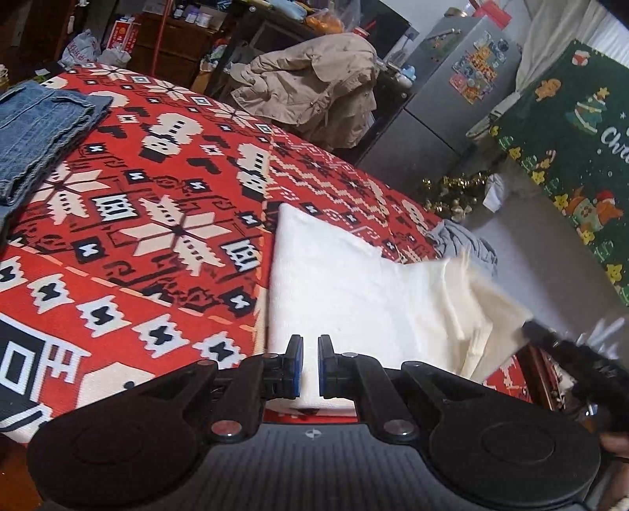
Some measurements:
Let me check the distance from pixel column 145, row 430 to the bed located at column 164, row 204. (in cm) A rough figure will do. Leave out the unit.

24

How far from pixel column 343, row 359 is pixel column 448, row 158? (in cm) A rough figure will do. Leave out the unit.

179

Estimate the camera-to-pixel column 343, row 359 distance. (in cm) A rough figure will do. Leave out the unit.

11

